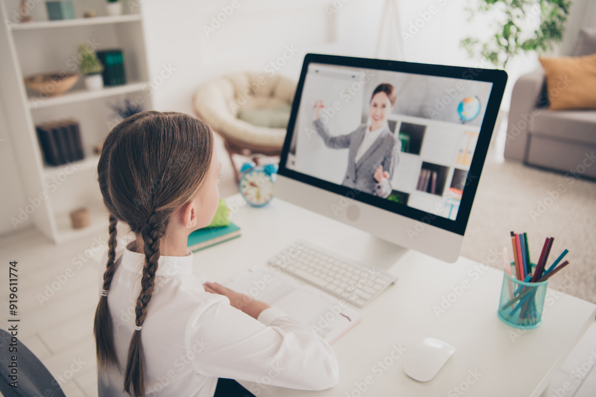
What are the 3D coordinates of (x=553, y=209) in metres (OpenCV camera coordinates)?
(1.63, 0.07, 2.83)

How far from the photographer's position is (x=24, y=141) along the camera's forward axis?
241 centimetres

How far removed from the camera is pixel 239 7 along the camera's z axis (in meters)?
3.39

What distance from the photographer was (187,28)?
3.12 meters

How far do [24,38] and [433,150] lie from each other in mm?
2439

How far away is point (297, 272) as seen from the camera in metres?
1.08

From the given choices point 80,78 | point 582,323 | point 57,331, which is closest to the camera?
point 582,323

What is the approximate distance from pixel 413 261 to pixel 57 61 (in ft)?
7.91

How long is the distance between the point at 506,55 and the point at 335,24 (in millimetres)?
1549

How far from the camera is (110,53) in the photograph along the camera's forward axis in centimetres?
254

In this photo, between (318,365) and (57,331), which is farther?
(57,331)

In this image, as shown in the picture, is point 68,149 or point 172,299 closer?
point 172,299

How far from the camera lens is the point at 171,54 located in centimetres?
309

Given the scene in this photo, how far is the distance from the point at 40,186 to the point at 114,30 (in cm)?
105

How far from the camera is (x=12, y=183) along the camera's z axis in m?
2.61

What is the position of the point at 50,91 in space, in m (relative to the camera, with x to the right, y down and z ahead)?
(-1.30, -0.56, 2.34)

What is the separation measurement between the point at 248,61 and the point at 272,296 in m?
2.91

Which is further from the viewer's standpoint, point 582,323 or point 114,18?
point 114,18

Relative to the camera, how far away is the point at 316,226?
1325mm

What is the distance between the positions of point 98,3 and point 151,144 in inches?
93.0

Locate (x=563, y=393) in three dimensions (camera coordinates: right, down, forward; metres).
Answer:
(0.93, 0.68, 1.56)

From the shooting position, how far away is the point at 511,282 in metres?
0.88

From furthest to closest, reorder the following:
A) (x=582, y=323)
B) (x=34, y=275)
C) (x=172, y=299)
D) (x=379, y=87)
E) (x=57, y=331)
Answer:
1. (x=34, y=275)
2. (x=57, y=331)
3. (x=379, y=87)
4. (x=582, y=323)
5. (x=172, y=299)
